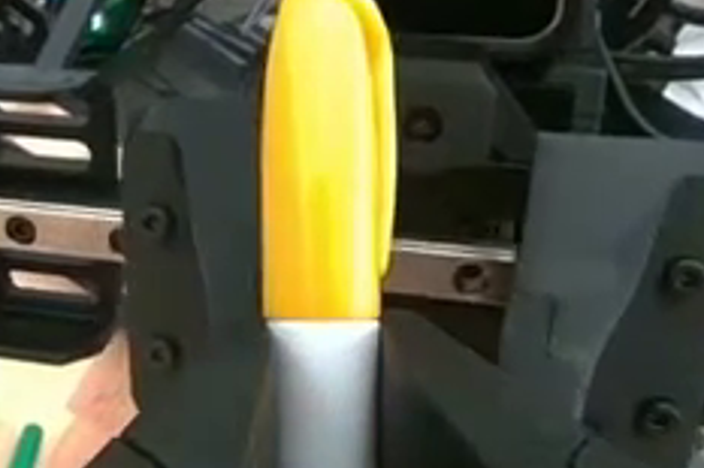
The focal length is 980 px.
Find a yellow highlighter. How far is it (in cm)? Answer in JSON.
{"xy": [330, 58], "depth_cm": 10.2}
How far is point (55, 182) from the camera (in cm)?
18.5
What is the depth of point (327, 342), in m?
0.099
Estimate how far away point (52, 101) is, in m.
0.177
